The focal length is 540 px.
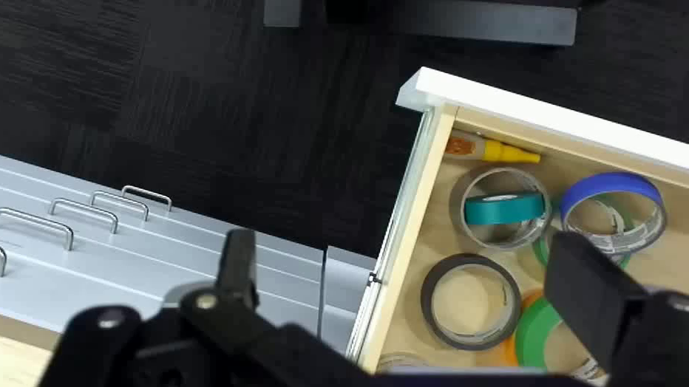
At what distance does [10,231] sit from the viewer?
0.664 metres

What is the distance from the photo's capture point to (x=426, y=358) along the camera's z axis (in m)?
0.575

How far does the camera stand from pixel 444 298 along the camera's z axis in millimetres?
570

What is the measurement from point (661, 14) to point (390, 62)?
0.603 meters

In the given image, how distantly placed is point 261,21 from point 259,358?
1245 mm

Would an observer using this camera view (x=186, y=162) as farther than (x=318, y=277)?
Yes

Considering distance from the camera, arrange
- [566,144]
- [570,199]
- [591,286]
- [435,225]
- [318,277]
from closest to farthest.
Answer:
1. [591,286]
2. [566,144]
3. [570,199]
4. [435,225]
5. [318,277]

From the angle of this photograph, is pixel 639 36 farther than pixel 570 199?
Yes

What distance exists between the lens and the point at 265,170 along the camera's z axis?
4.178ft

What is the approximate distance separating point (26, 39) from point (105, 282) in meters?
0.925

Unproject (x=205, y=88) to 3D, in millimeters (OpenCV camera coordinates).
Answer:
(-329, -246, 1255)

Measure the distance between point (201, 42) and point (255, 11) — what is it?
0.475ft

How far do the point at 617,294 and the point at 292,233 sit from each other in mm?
1173

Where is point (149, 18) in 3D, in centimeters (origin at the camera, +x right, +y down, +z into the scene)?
(-45.6, -41.1, 123.9)

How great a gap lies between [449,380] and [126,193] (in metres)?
1.252

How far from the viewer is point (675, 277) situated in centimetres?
57.8

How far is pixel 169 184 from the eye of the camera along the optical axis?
50.01 inches

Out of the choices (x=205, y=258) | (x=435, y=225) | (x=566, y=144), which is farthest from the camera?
(x=205, y=258)

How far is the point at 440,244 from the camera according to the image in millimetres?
567

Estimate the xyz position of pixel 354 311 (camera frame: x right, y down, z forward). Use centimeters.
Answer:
(1.3, 16.9, 77.9)

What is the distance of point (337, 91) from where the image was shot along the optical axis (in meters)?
1.262

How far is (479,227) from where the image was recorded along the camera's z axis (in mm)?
559

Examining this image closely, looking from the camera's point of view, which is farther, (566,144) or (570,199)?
(570,199)
